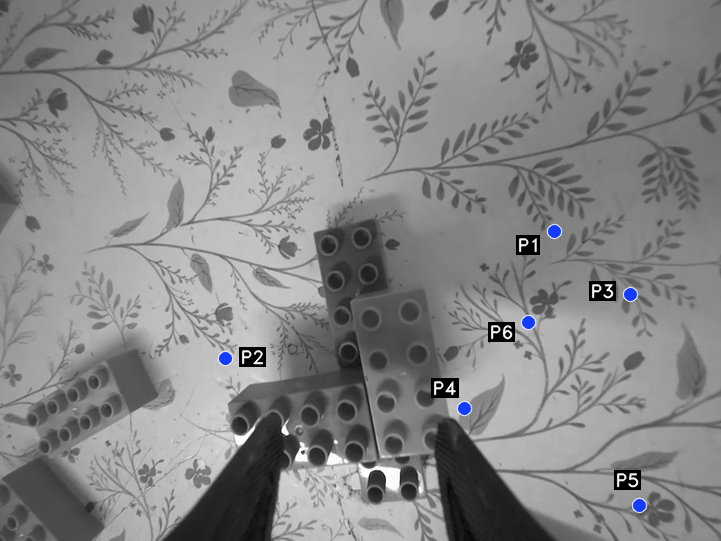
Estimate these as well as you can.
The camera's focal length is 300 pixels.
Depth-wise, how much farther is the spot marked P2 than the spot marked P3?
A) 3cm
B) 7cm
A) 3cm
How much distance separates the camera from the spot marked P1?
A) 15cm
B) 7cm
A) 15cm
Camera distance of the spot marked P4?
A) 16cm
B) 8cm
A) 16cm
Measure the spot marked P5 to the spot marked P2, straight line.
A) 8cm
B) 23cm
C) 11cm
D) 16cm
B) 23cm
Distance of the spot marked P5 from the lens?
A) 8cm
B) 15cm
B) 15cm
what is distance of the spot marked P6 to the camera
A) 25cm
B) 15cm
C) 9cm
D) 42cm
B) 15cm
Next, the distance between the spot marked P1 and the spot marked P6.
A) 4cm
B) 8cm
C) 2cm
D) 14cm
A) 4cm
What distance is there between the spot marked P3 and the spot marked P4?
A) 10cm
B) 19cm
A) 10cm
